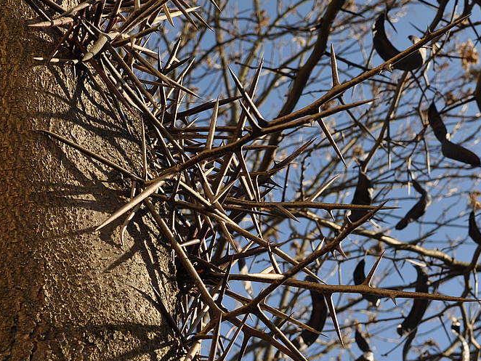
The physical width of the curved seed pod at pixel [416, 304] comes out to 0.04 meters.
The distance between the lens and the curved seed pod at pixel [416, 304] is 1.94 meters.
